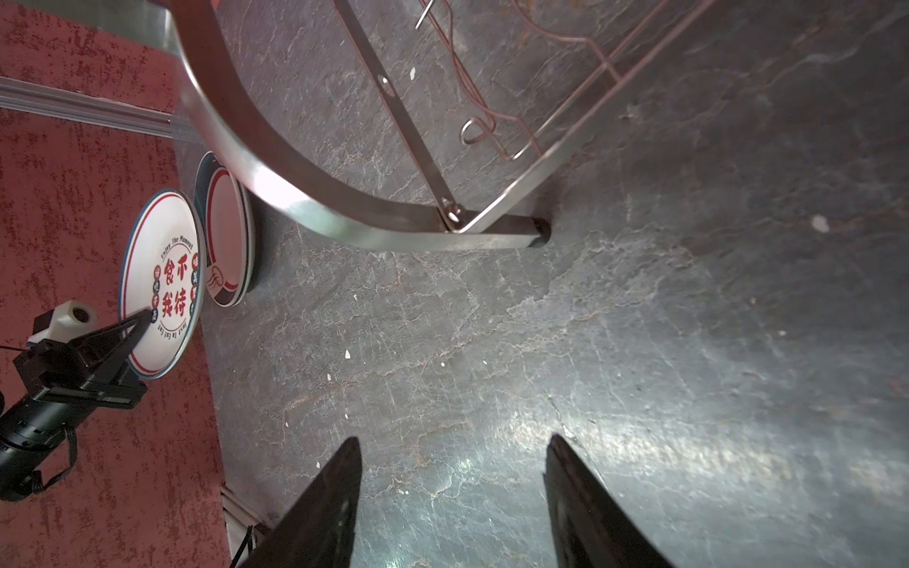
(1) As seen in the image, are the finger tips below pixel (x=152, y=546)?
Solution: No.
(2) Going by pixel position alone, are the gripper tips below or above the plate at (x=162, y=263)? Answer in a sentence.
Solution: In the frame, the gripper tips are below the plate at (x=162, y=263).
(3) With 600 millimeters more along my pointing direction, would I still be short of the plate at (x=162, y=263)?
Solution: No.
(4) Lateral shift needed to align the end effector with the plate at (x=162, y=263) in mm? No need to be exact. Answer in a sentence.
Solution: Lining my fingers up with the plate at (x=162, y=263) takes a sideways move of 344 millimeters to the left.
